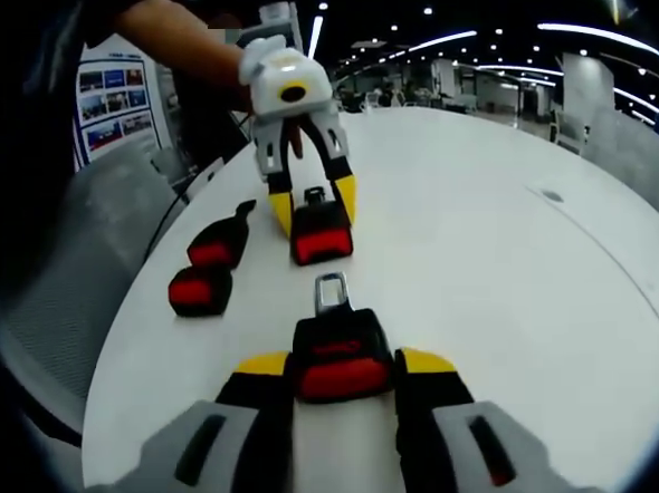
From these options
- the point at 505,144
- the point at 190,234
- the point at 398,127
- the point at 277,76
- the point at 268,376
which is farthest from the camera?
the point at 398,127

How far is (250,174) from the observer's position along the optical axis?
1.493 feet

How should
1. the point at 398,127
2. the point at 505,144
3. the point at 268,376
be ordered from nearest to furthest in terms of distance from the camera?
1. the point at 268,376
2. the point at 505,144
3. the point at 398,127

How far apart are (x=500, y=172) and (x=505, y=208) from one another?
0.14 m

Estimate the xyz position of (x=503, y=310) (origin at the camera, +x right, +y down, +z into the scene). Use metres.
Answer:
(0.116, 0.043, 0.123)

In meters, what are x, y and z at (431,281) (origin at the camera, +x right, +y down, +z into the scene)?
(0.074, 0.025, 0.158)

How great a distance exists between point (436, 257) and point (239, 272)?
0.552ft

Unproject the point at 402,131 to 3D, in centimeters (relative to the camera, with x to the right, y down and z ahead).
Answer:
(21.4, -34.3, 61.5)

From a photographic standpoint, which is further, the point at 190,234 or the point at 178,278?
the point at 190,234

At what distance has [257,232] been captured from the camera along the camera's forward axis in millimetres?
252

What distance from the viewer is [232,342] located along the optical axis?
5.49 inches

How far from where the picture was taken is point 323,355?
4.00 inches

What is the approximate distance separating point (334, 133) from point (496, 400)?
0.827 feet

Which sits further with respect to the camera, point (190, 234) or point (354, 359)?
point (190, 234)

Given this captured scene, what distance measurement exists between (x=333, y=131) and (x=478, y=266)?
0.603 ft

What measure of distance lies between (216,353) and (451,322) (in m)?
0.15

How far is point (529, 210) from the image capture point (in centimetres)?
21.0

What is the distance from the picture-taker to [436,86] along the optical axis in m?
3.98

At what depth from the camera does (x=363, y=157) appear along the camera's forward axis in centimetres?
42.5

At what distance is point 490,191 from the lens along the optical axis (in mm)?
257

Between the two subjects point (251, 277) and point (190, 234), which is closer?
point (251, 277)

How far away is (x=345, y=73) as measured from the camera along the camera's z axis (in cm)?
471.3

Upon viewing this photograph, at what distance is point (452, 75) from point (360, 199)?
580.5 cm
